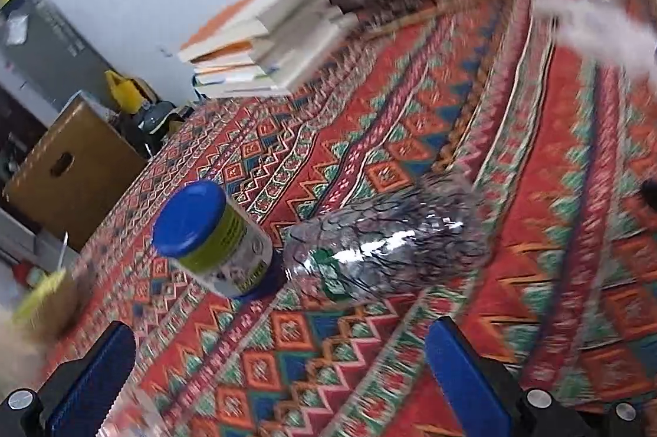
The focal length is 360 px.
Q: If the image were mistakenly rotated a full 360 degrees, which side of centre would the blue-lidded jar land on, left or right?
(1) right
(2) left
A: (2)
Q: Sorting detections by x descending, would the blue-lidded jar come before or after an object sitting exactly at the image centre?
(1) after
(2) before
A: (1)
